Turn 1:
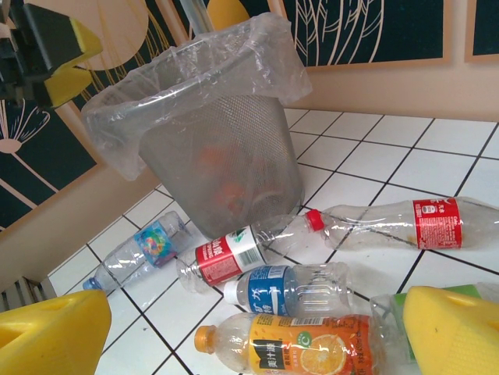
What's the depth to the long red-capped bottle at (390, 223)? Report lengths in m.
0.386
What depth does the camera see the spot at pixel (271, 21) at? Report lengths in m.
0.386
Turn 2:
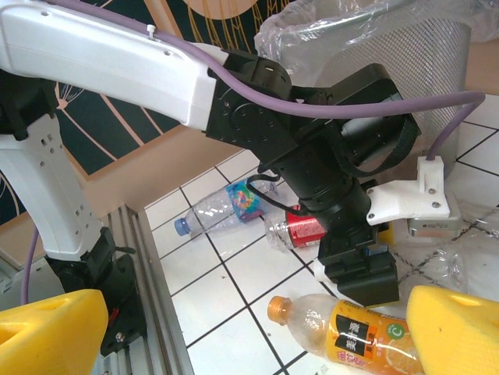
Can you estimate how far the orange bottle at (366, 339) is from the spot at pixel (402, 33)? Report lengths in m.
0.301
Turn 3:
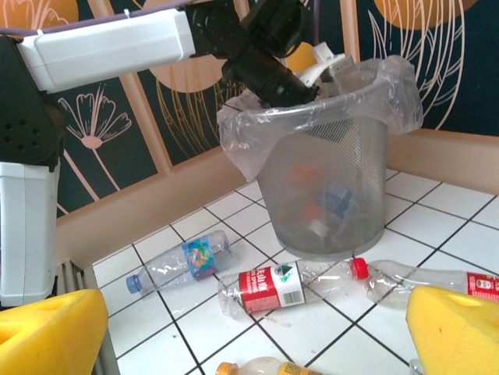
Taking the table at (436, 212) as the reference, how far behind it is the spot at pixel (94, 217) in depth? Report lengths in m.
0.177
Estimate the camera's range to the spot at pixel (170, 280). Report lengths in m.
0.573
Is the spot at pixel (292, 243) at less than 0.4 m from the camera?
No.
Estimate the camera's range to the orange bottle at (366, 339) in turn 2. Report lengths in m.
0.284
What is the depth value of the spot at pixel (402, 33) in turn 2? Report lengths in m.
0.306
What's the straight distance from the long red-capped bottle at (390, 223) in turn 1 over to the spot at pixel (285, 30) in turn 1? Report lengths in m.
0.272
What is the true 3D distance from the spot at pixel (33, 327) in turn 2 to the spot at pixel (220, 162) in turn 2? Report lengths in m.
0.731
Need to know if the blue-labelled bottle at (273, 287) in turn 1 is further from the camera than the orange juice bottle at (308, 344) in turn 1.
Yes.
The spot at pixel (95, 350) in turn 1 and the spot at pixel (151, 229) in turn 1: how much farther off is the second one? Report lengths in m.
0.438
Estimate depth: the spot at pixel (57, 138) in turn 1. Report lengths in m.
0.681
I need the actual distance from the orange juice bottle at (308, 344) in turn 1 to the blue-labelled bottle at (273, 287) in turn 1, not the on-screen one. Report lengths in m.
0.078
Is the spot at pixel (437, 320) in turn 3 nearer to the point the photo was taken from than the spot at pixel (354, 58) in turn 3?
Yes.
